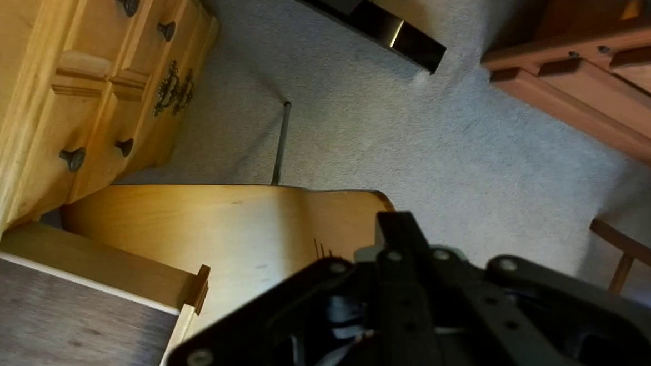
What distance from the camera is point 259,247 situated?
0.766m

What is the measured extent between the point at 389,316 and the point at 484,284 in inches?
1.17

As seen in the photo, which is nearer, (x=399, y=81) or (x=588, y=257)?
(x=399, y=81)

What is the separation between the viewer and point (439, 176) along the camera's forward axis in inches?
47.41

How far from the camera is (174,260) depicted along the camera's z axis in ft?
2.424

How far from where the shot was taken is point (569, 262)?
1326mm

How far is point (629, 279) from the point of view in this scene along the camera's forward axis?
4.354 ft

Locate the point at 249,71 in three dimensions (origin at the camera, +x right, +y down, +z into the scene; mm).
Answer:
(-199, -291, 1068)

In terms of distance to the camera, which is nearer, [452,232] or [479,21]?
[479,21]

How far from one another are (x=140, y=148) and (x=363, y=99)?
2.014 feet

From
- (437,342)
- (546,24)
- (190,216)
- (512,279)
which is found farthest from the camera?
(546,24)

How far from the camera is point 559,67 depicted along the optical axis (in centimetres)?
91.6

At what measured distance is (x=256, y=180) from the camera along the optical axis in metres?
1.122

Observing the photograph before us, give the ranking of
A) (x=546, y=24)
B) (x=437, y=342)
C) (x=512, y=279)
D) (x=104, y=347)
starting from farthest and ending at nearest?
1. (x=546, y=24)
2. (x=104, y=347)
3. (x=512, y=279)
4. (x=437, y=342)

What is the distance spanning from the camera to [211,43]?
39.13 inches

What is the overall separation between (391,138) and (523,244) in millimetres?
558

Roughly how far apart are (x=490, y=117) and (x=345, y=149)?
17.22 inches

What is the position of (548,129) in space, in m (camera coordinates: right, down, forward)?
(0.663, -0.160, 1.219)

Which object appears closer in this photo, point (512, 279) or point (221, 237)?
point (512, 279)

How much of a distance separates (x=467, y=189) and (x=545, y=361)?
3.980ft

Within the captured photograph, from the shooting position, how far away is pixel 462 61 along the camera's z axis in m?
1.146

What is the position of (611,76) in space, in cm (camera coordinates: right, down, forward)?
(59.1, -22.1, 85.0)

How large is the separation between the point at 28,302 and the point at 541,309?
0.576 m
